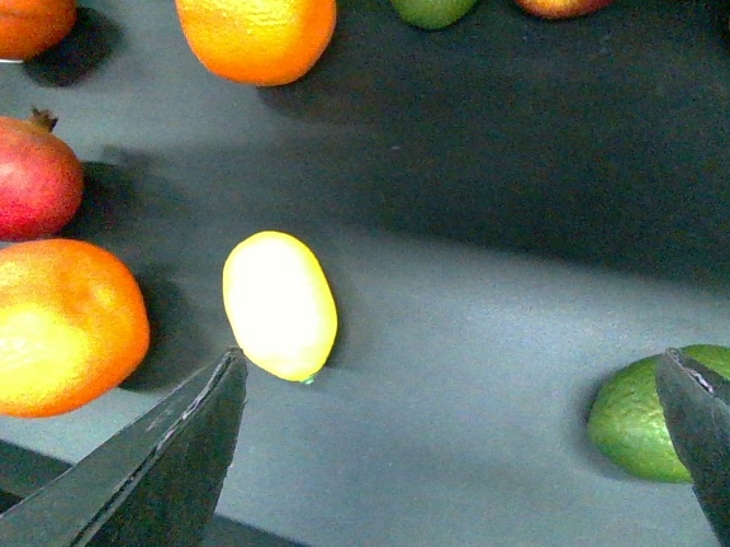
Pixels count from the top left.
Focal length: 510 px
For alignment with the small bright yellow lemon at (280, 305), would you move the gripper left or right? Compared with the jaws, the small bright yellow lemon at (280, 305) is off to the left.
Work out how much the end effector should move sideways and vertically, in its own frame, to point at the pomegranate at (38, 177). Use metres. The sideways and vertical offset from the gripper's axis to the pomegranate at (38, 177) is 0.228 metres left and 0.040 metres down.
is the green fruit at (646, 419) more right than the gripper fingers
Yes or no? yes
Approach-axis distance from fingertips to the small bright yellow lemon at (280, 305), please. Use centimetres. Along the gripper's pointing direction, the small bright yellow lemon at (280, 305) lies ahead of the fingertips by 12.4 centimetres.
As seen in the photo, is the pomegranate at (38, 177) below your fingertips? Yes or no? No.
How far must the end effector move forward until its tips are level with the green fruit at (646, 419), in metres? Along the gripper's pointing direction, the green fruit at (646, 419) lies ahead of the fingertips by 0.064 metres.
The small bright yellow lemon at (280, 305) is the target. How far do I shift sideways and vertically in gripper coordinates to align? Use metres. The in-plane displacement from the gripper axis to the small bright yellow lemon at (280, 305) amounts to 0.069 metres left and 0.075 metres down.
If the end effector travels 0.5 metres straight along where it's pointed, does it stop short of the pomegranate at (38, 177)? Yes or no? no
